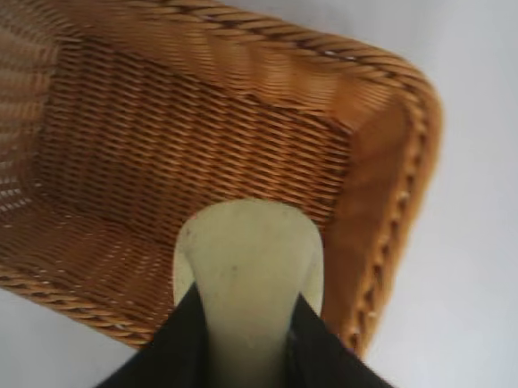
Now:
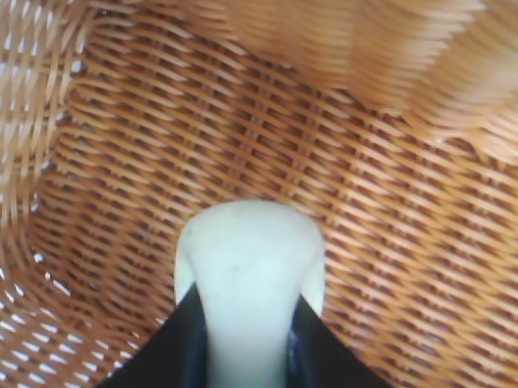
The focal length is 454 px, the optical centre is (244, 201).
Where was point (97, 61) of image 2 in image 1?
[63, 68]
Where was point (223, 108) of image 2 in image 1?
[135, 89]
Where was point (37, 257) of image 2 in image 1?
[38, 184]
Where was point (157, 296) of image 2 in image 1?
[107, 197]
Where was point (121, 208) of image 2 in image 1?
[83, 149]
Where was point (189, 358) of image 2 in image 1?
on the gripper
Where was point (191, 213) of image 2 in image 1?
[121, 148]
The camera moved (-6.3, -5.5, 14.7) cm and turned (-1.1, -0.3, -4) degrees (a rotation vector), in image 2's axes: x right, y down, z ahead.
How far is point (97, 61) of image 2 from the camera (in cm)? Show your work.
In image 1: (63, 68)
Lens distortion: small
Without the rotation = (63, 68) rotated by (1.1, 0.3, 4) degrees = (75, 46)
Shift in x = 75 - 97 = -22 px
Pixels from centre = 75 - 244 = -169 px
Depth = (focal length * move right - pixels from centre * move ahead) / shift = (454 * (-6.3) - (-169) * 14.7) / (-22) = (-2860.2 - (-2484.3)) / (-22) = -375.9 / (-22) = 17.1 cm
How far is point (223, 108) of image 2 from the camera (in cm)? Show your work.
In image 1: (135, 89)
Lens distortion: small
Without the rotation = (135, 89) rotated by (1.1, 0.3, 4) degrees = (145, 73)
Shift in x = 145 - 223 = -78 px
Pixels from centre = 145 - 244 = -99 px
Depth = (focal length * move right - pixels from centre * move ahead) / shift = (454 * (-6.3) - (-99) * 14.7) / (-78) = (-2860.2 - (-1455.3)) / (-78) = -1404.9 / (-78) = 18.0 cm
